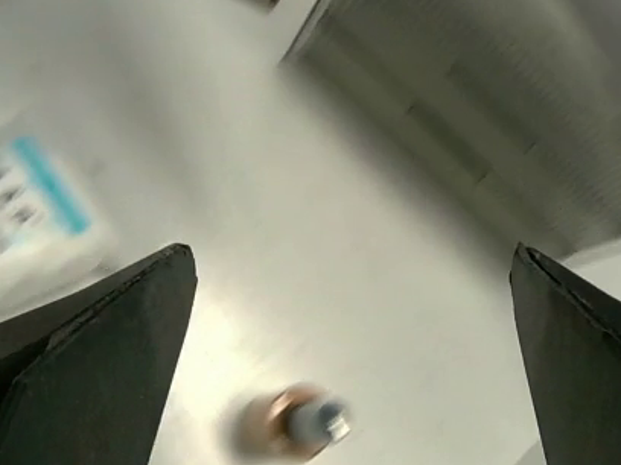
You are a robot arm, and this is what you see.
Distance of the spot at pixel (271, 76) relative to the spot at pixel (276, 339) (cm)? Digits only.
18.7
Distance of the spot at pixel (61, 66) relative to the spot at pixel (311, 38) (cm)? Digits only.
16.3
Distance of the spot at pixel (127, 40) relative to the spot at pixel (221, 322) (cm)? Digits only.
19.6
What's the range from the camera to the spot at pixel (221, 322) (cm)? Digits only.
36.8
Is the separation between the spot at pixel (127, 40) and the camera under 20cm? True or false?
false
Tell me the distance from the camera to the spot at pixel (563, 287). I need it in cm. Digits only.
10.9
Checking: how far is the spot at pixel (61, 66) from my camera right now (cm)? Digits only.
38.0
Camera distance of the spot at pixel (276, 339) (cm)? Digits only.
37.7
